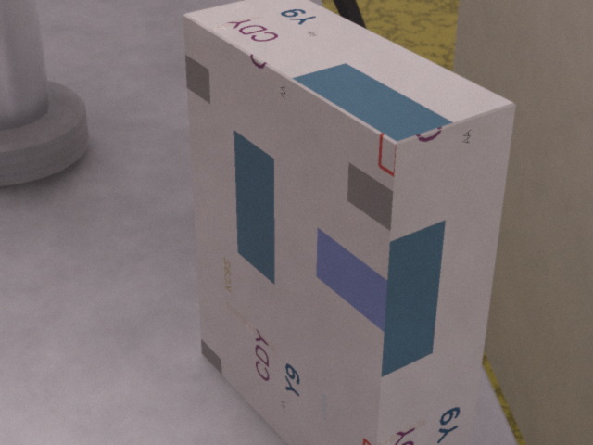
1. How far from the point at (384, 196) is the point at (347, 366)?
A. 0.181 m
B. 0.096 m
B
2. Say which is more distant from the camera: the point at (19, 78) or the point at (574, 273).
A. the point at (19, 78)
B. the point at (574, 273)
B
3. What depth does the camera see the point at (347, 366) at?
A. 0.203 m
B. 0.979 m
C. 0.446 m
C
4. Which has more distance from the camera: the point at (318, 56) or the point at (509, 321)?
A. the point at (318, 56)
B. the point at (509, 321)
B
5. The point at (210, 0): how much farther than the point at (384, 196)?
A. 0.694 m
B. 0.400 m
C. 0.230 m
A
